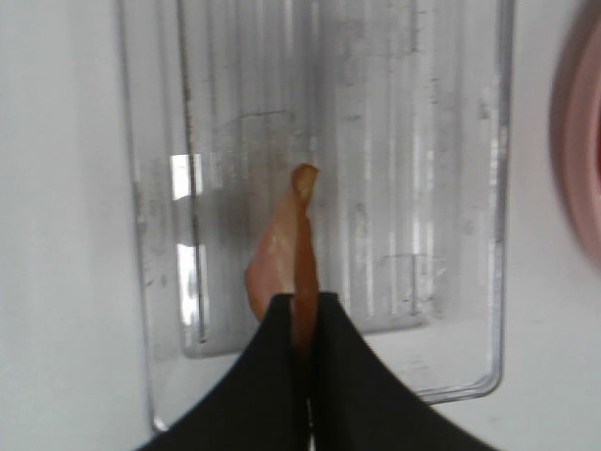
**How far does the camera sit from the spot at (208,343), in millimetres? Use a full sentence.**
The spot at (208,343) has a depth from the camera of 222 mm.

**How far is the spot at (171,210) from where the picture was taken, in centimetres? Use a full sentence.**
Seen from the camera, the spot at (171,210) lies at a depth of 20.9 cm.

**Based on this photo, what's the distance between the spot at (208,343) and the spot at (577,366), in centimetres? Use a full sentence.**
The estimated distance from the spot at (577,366) to the spot at (208,343) is 18.8 cm.

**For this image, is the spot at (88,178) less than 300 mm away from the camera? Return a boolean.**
True

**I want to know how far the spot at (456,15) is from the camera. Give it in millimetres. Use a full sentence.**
The spot at (456,15) appears at a camera distance of 211 mm.

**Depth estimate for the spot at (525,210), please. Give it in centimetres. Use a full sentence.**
In this image, the depth of the spot at (525,210) is roughly 23.4 cm.

